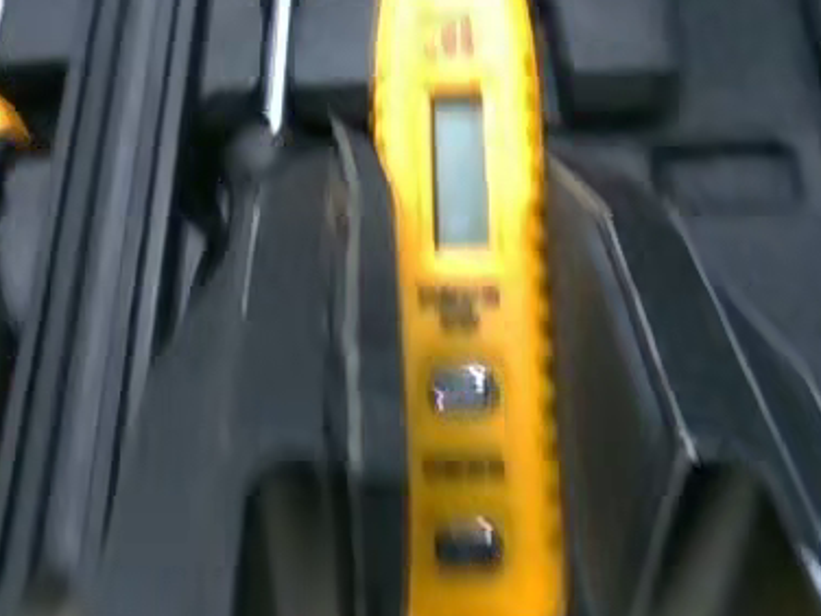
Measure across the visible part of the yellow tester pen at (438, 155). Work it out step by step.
Actual size ≈ 1.7 cm
Edges: (382, 159), (541, 150)
Size in the image = √((541 - 382)² + (159 - 150)²) = 159 px
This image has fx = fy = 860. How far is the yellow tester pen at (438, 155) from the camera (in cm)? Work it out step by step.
Depth = focal length × actual size / size in the image = 860 × 1.7 / 159 = 9.2 cm
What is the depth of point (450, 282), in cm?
8.5
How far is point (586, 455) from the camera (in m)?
0.072
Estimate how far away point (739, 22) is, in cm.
17.4
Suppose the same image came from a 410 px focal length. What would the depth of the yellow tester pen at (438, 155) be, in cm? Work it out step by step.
Depth = focal length × actual size / size in the image = 410 × 1.7 / 159 = 4.4 cm
